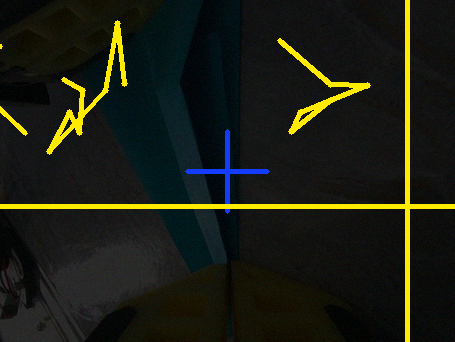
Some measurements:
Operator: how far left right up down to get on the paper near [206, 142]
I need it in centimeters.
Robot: Left: 0.8 cm / up: 4.2 cm.
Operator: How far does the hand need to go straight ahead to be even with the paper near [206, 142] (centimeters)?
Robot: 1.6 cm.
